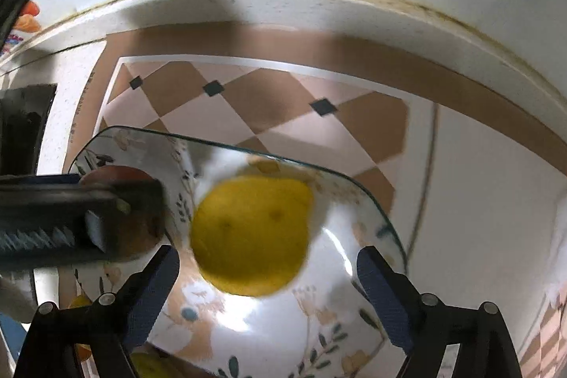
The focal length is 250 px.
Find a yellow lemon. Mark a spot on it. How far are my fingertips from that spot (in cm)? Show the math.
Where the fingertips would meet: at (268, 249), depth ≈ 12.9 cm
Yellow lemon: at (249, 226), depth ≈ 9.6 cm
Ahead = object depth - fingertip depth = 9.6 - 12.9 = -3.3 cm
Right of the fingertips ≈ -0.8 cm
Down from the fingertips ≈ -1.9 cm
Straight-line distance = √(ahead² + right² + down²) = √((-3.3)² + (-0.8)² + (-1.9)²) = 3.9 cm
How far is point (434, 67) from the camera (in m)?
0.14
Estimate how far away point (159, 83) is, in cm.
18.1
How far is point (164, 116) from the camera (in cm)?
17.8
